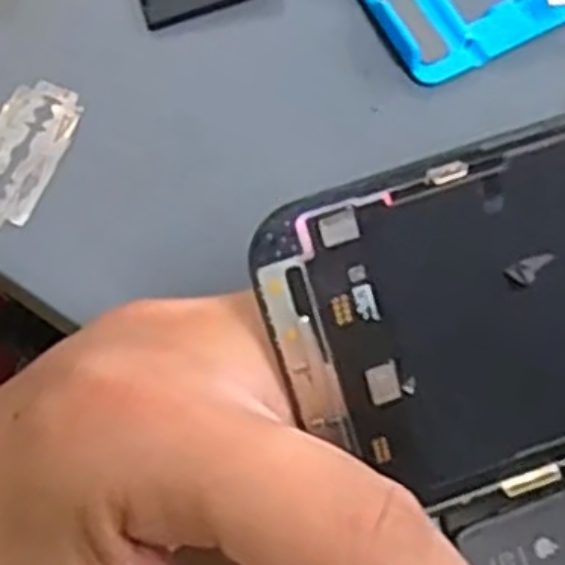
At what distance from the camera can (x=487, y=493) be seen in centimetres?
19.5

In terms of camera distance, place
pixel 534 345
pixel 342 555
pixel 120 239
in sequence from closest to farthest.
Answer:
pixel 342 555
pixel 534 345
pixel 120 239

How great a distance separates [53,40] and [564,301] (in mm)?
163

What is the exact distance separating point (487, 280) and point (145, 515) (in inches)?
2.75

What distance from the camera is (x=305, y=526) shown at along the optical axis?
155 mm

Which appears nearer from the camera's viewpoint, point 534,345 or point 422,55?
point 534,345

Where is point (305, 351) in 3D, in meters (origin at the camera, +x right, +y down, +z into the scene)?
(0.004, 0.012, 0.171)

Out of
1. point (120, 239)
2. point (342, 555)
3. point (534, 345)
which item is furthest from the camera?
point (120, 239)

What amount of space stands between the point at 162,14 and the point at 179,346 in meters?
0.127

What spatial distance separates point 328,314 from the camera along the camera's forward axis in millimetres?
169

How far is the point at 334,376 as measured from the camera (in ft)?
0.573

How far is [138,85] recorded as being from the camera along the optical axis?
259 millimetres

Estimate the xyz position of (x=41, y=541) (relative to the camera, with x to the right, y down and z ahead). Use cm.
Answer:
(-3.7, 4.0, 15.8)

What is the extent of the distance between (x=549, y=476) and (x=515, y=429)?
0.55 inches

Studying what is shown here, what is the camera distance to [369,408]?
0.589 feet

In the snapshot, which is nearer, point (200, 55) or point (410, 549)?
point (410, 549)

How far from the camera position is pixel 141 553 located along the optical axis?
163mm

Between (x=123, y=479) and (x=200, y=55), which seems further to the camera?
(x=200, y=55)

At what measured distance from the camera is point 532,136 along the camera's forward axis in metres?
0.159

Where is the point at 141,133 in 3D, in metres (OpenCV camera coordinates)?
(-0.037, -0.039, 0.255)

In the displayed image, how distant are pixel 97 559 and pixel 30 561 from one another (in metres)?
0.010

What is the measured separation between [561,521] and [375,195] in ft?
0.266

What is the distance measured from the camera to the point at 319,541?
0.506ft
